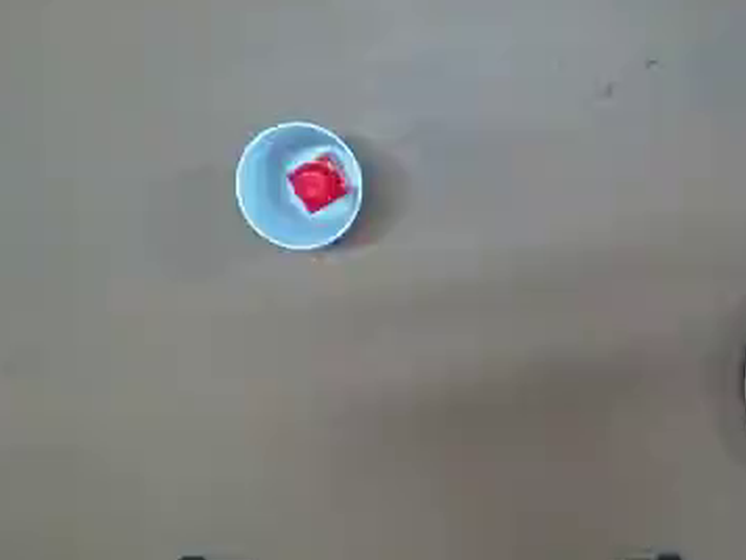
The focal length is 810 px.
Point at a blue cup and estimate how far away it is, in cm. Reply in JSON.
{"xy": [272, 207], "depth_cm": 52.8}
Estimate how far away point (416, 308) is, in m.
0.592
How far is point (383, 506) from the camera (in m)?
0.625
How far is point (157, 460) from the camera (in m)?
0.615
